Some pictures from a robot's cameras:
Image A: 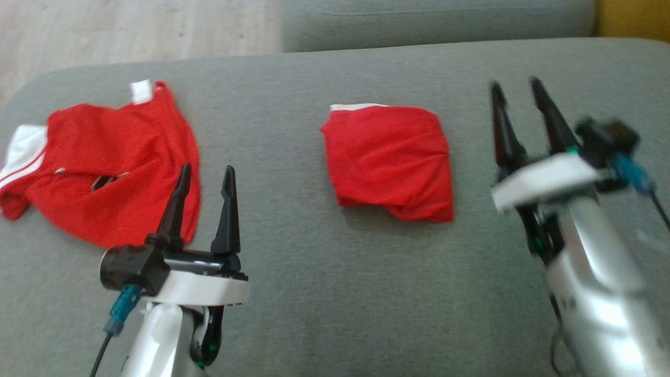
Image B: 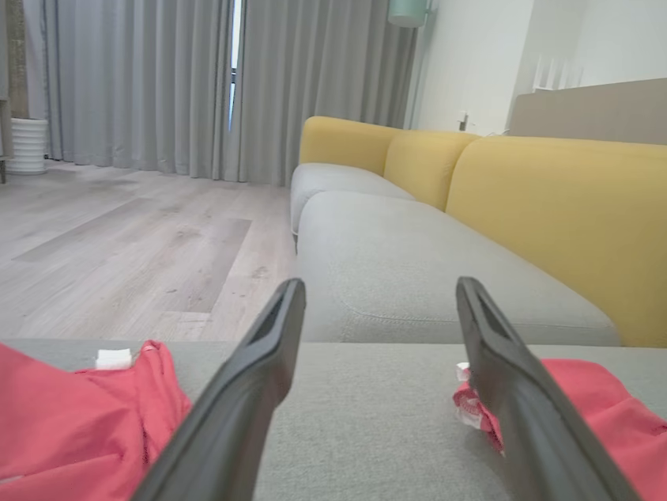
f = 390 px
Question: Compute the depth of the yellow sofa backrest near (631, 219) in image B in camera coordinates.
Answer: ~72 cm

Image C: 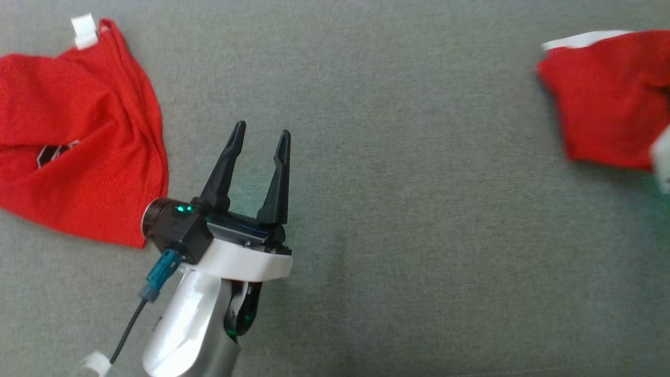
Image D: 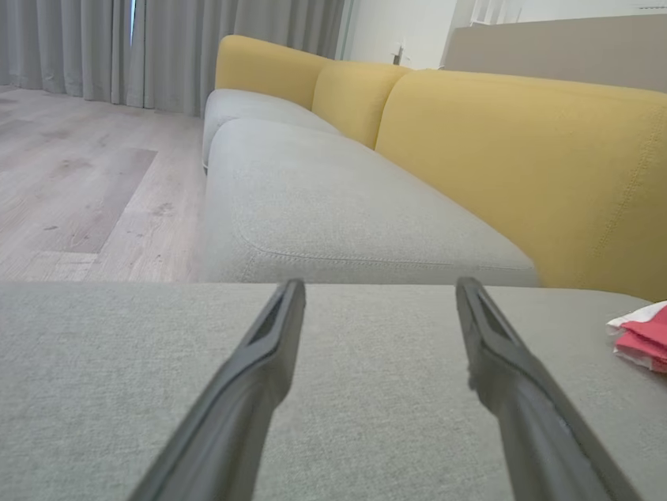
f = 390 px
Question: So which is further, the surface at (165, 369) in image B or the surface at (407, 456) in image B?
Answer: The surface at (165, 369) in image B

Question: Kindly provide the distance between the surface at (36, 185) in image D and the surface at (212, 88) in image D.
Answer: ~218 cm

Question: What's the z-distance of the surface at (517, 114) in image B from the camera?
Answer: ~175 cm

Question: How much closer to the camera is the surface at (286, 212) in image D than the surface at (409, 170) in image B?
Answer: 159 cm

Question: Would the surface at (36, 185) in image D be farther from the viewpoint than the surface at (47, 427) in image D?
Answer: Yes

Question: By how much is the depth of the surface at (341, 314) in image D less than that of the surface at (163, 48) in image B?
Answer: 294 cm

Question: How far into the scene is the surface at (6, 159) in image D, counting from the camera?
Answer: ~159 cm

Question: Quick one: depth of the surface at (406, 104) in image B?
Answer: ~357 cm

